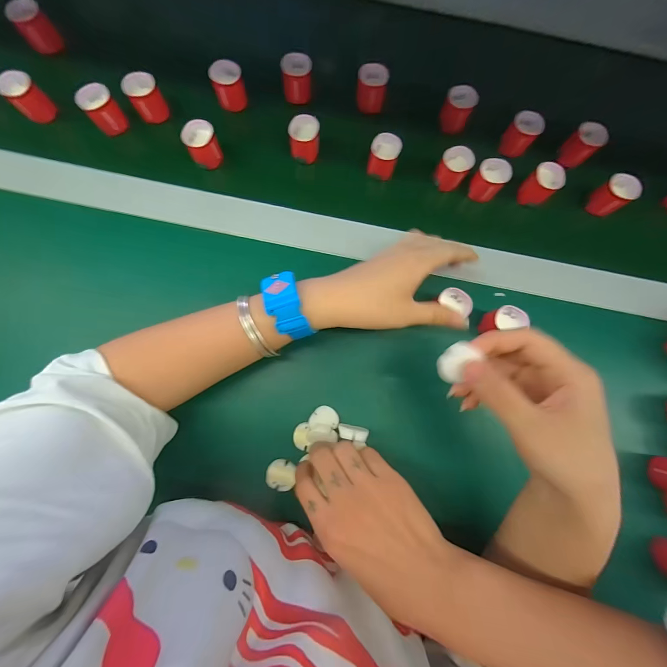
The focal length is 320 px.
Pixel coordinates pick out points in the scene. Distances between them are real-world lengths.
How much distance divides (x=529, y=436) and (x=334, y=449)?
136 mm

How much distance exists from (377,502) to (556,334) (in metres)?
0.33

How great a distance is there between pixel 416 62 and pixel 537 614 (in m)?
0.94

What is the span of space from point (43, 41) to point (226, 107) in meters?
0.21

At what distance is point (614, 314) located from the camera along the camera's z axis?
35.3cm

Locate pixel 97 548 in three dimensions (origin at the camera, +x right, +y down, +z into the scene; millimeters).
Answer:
(-115, 104, 153)

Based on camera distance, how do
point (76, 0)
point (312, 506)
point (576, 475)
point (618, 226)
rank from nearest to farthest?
1. point (576, 475)
2. point (312, 506)
3. point (618, 226)
4. point (76, 0)

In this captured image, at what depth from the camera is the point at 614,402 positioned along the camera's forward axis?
14.29 inches

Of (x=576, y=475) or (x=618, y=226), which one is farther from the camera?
(x=618, y=226)

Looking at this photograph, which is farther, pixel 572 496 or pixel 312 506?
pixel 312 506

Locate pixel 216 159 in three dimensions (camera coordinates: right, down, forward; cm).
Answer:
(-12.6, -18.8, 34.1)

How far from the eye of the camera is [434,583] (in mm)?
197

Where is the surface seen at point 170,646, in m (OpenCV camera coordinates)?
(-0.074, 0.141, 0.142)

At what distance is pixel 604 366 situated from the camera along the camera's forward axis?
1.203 feet

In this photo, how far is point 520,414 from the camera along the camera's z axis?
19.0cm

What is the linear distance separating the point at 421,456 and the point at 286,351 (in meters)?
0.17

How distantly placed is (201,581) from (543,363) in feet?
0.77

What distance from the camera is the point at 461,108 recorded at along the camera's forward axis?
34.3 cm

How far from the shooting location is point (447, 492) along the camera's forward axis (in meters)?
0.32

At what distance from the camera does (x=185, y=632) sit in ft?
0.49

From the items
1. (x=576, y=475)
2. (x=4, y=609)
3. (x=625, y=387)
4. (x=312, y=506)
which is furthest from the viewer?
(x=625, y=387)

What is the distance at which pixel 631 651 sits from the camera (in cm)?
15.8

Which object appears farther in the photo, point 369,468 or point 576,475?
point 369,468
